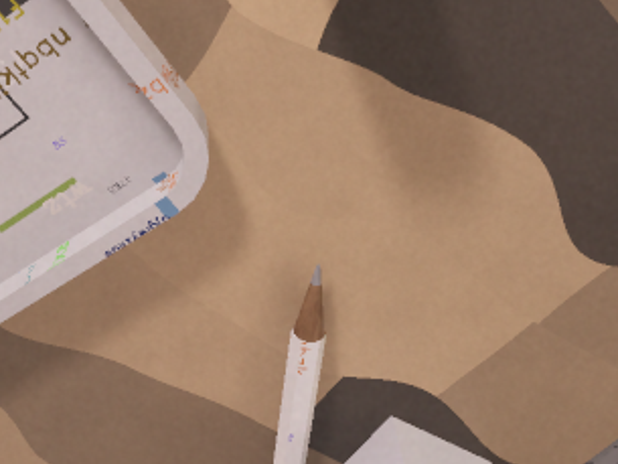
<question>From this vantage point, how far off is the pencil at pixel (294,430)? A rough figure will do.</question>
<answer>~24 centimetres.</answer>
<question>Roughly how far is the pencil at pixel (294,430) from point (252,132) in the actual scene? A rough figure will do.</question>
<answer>~10 centimetres.</answer>
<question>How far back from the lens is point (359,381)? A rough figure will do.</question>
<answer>~24 centimetres.</answer>
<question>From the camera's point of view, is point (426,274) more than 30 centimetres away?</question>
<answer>No.</answer>
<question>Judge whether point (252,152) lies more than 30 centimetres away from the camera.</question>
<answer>No.</answer>
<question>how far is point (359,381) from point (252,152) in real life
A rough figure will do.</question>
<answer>~9 centimetres.</answer>
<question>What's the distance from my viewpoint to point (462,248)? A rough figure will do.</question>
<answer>~22 centimetres.</answer>
